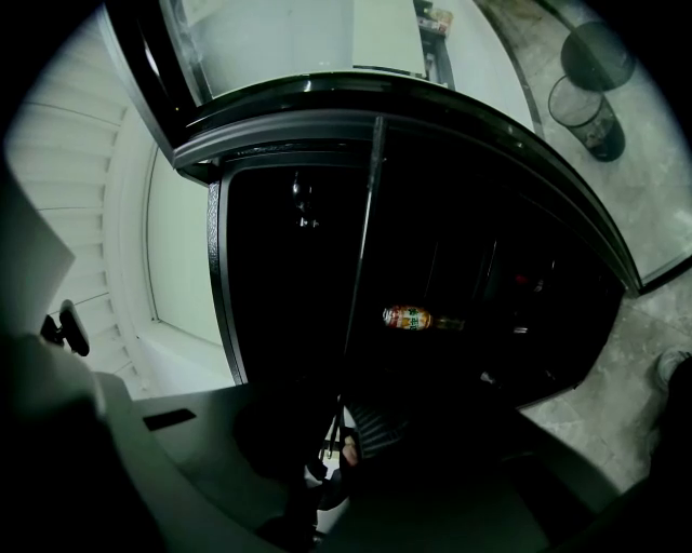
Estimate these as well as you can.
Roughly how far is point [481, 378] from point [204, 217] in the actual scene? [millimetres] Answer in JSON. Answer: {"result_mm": 1267}
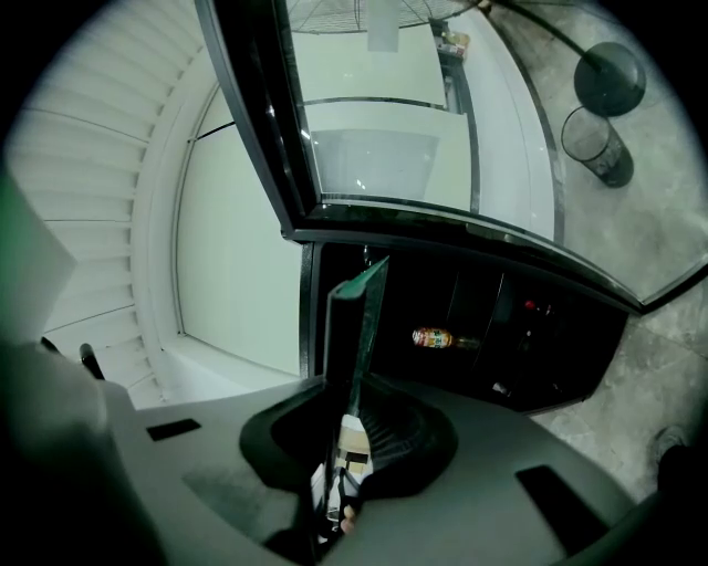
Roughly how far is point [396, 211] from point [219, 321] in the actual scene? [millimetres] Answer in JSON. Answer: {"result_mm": 1303}
